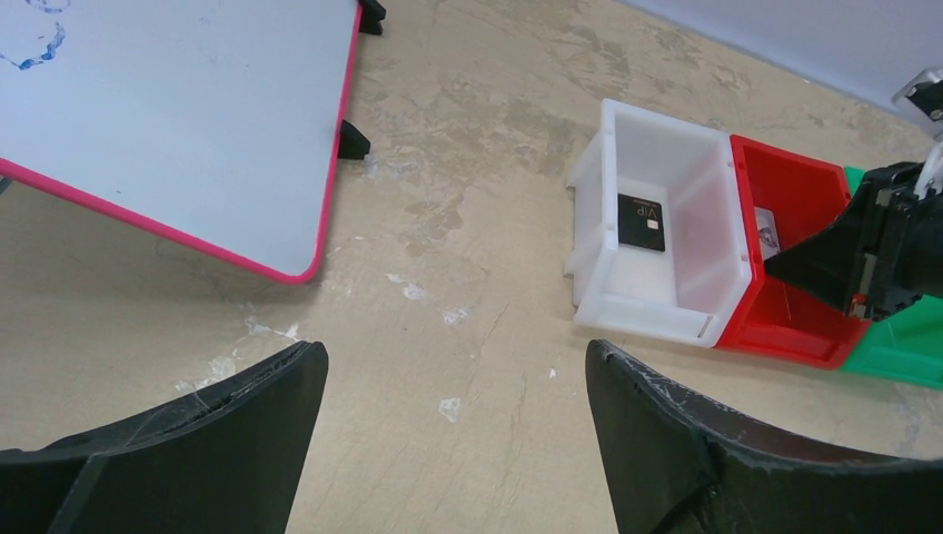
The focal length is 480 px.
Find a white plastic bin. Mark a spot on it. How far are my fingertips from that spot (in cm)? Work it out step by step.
Where the fingertips would meet: at (453, 352), depth ≈ 14.8 cm
White plastic bin: at (636, 169), depth ≈ 45.3 cm
Forward = object depth − fingertip depth = 45.3 − 14.8 = 30.5 cm
Right of the fingertips ≈ 15.8 cm
Down from the fingertips ≈ -12.2 cm
Total distance = √(forward² + right² + down²) = √(30.5² + 15.8² + (-12.2)²) = 36.5 cm
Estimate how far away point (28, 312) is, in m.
0.30
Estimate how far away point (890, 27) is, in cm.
57.2
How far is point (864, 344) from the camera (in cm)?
39.0
